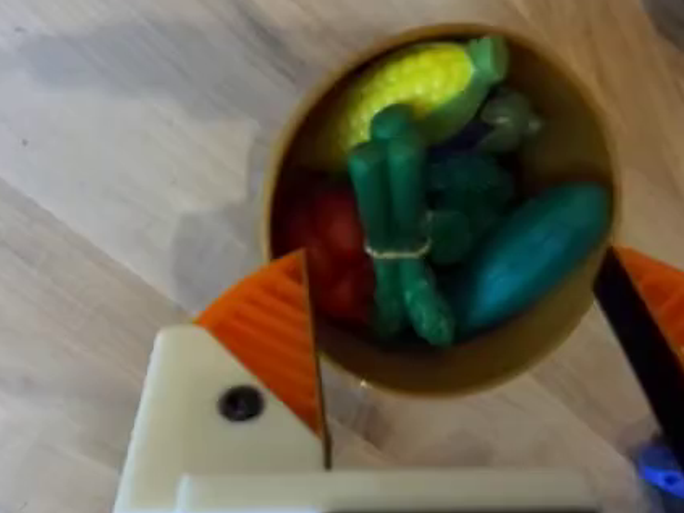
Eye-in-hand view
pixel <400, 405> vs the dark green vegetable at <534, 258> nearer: the dark green vegetable at <534, 258>
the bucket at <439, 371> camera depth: 25.4 cm
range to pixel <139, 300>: 29.0 cm
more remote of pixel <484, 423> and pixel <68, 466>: pixel <484, 423>
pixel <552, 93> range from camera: 24.6 cm
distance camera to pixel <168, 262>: 29.2 cm
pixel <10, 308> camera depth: 27.5 cm
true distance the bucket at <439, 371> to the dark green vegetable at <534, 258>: 6.2 cm
